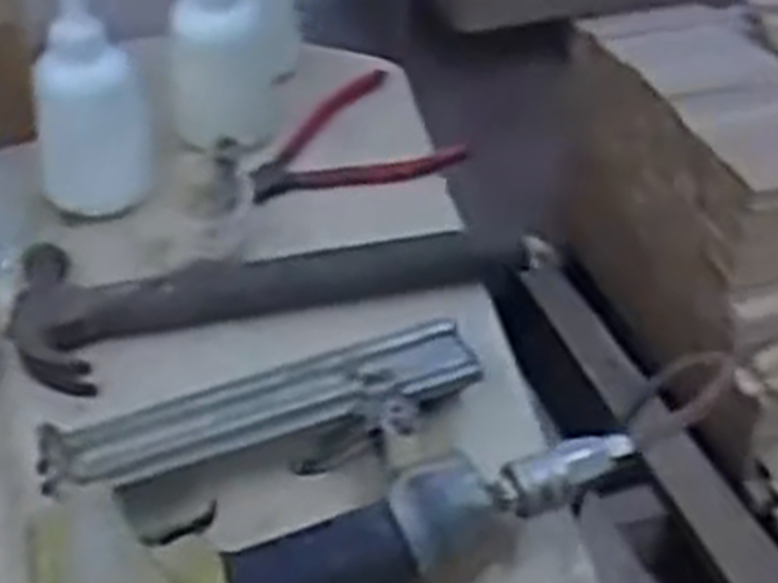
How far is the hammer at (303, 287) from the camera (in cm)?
73.6
